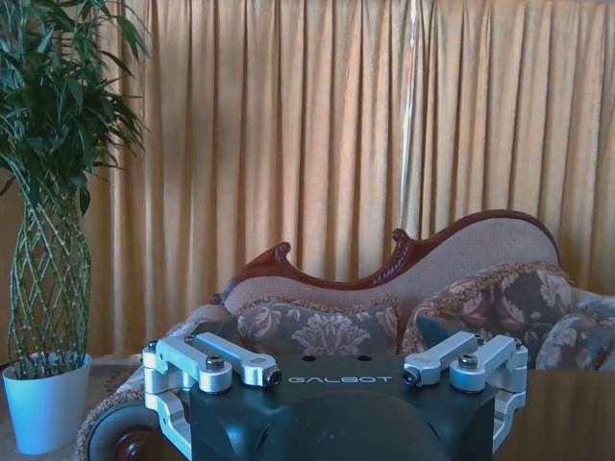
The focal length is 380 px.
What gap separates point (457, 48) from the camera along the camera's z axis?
2.31m

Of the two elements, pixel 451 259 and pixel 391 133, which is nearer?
pixel 451 259

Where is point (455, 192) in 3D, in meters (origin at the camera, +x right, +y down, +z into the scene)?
(0.933, -0.276, 2.404)

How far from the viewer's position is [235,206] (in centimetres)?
233.5

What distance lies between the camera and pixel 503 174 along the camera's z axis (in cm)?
238.6

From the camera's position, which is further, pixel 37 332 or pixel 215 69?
pixel 215 69

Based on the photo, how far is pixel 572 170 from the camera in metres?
2.41

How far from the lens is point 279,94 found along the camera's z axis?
7.472 feet

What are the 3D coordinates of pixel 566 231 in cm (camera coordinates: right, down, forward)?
(166.1, -2.6, 242.7)

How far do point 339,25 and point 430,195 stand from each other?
116.9 centimetres

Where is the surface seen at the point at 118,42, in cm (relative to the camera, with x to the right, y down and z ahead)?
(-111.8, -113.3, 219.8)

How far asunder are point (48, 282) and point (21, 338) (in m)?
0.25

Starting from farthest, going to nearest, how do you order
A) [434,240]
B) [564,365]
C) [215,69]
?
[215,69] > [434,240] > [564,365]

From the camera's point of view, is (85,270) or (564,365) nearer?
(564,365)

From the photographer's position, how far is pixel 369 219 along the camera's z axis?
2338mm

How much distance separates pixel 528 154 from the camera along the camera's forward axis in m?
2.37

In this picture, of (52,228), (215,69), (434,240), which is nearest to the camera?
(52,228)

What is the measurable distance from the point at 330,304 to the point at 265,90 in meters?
1.36

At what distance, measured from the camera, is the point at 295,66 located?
88.93 inches

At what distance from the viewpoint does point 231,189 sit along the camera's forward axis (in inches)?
91.46

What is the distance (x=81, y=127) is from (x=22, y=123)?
20.3cm

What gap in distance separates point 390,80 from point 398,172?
1.821 ft

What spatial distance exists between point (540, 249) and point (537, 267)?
0.24 m
